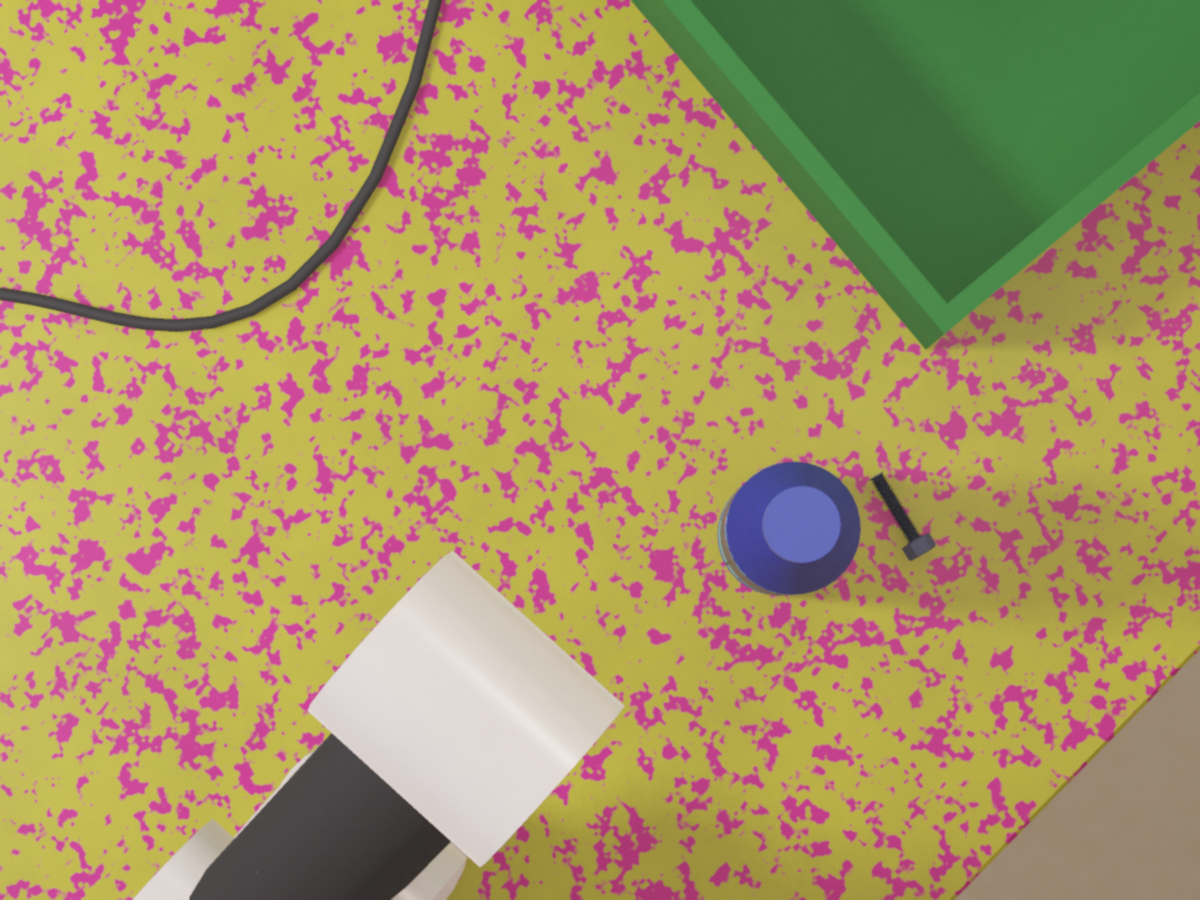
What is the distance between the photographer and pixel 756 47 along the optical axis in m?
1.31

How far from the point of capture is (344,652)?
1.30m

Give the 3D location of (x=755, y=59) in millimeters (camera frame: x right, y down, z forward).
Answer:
(71, -177, 1313)

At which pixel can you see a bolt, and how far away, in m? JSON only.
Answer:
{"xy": [903, 520], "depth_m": 1.295}

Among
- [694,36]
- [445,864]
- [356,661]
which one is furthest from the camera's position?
[694,36]

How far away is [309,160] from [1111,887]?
43.14 inches

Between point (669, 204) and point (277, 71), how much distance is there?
7.41 inches

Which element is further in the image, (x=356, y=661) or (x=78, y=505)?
(x=78, y=505)

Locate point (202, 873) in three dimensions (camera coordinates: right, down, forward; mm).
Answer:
(-142, 151, 1032)

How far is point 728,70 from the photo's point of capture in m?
1.24

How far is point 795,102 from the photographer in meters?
1.31

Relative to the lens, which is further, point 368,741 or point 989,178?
point 989,178

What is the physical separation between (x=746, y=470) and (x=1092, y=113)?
22.5 centimetres

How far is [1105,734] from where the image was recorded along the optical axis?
1.30 meters

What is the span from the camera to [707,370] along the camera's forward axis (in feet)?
4.29

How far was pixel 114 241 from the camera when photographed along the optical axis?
131.3 centimetres

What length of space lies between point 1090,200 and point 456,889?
41.3 centimetres

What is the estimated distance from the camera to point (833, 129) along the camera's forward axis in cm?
131.1
